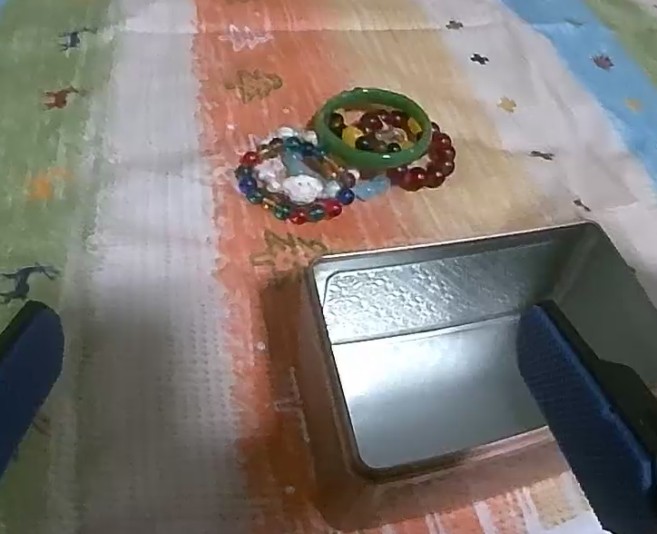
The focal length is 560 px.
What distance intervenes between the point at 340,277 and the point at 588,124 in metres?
0.288

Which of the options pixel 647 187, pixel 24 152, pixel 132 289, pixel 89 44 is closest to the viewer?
pixel 132 289

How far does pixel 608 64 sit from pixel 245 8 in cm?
34.9

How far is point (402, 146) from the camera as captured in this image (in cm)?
35.0

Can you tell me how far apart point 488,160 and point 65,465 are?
31.0 centimetres

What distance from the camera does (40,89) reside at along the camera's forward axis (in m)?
0.354

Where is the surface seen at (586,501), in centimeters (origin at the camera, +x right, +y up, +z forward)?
(12.0, -11.5, 22.7)

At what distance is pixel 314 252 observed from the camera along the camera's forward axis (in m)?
0.302

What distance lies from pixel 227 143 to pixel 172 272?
10.4cm

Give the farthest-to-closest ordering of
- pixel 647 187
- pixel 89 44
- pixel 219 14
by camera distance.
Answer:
pixel 219 14, pixel 89 44, pixel 647 187

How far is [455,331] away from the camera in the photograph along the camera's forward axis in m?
0.280

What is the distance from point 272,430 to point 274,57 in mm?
288

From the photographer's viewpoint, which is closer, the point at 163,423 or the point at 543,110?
the point at 163,423

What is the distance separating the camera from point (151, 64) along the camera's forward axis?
386 millimetres

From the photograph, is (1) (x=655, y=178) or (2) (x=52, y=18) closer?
(1) (x=655, y=178)

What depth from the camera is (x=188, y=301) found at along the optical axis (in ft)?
0.899

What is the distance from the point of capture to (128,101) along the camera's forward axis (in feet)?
1.175

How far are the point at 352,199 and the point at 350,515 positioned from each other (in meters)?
0.182

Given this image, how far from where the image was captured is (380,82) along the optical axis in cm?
40.3

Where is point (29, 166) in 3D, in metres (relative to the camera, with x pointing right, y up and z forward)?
(-0.188, 0.057, 0.311)

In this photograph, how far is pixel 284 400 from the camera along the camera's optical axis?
0.252 m

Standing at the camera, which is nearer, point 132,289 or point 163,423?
point 163,423

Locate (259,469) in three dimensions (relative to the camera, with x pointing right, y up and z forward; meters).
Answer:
(-0.028, -0.088, 0.229)
